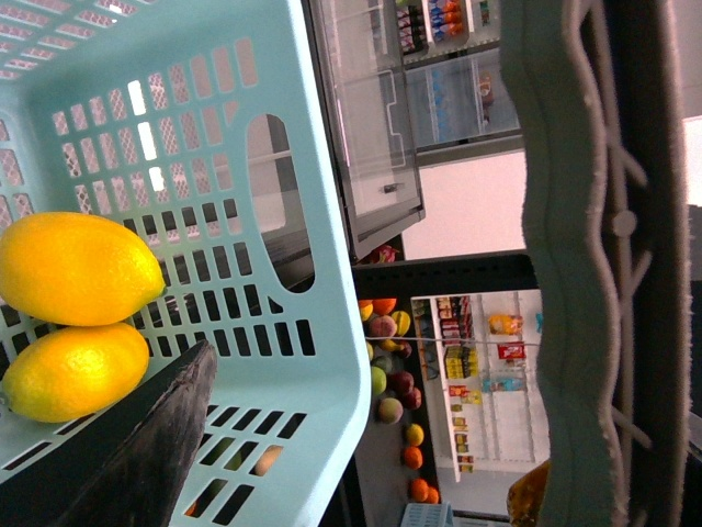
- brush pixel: no brush in this image
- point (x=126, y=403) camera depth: 7.6 centimetres
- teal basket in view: yes
